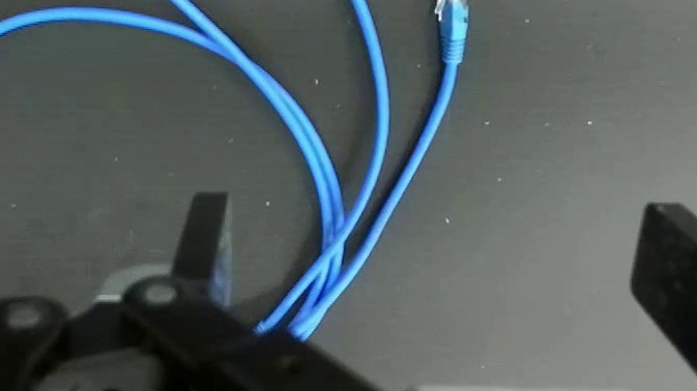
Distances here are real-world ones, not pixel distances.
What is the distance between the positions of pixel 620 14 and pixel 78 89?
263mm

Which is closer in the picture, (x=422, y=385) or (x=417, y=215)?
(x=417, y=215)

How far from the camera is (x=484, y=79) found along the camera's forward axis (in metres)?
0.368

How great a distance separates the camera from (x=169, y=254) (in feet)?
1.359

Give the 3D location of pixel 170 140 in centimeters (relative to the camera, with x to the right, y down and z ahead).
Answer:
(-9.1, -2.8, 38.2)

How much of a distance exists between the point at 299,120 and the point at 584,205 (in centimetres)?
15.2

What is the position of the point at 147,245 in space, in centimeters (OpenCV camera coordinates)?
(-11.0, 2.7, 41.1)

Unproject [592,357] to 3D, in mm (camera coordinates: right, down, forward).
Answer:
(136, 90, 444)

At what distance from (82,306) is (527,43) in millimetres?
281

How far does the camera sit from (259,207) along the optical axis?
1.314 feet

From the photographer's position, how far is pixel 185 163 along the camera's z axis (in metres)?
0.389

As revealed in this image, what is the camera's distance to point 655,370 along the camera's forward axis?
1.470 ft

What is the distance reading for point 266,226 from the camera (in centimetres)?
40.6

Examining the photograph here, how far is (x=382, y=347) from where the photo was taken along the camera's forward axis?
0.442 meters

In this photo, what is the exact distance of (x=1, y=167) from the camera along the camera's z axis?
0.390m

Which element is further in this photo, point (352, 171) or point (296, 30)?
point (352, 171)

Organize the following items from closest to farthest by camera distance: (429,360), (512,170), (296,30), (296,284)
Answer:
(296,30) → (512,170) → (296,284) → (429,360)

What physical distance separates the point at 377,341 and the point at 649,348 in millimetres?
150

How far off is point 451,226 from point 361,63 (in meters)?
0.101

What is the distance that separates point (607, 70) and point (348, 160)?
0.131 metres

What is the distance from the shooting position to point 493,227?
405 millimetres

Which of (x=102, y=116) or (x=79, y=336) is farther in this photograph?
(x=102, y=116)

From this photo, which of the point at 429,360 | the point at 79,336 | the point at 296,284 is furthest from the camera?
the point at 429,360
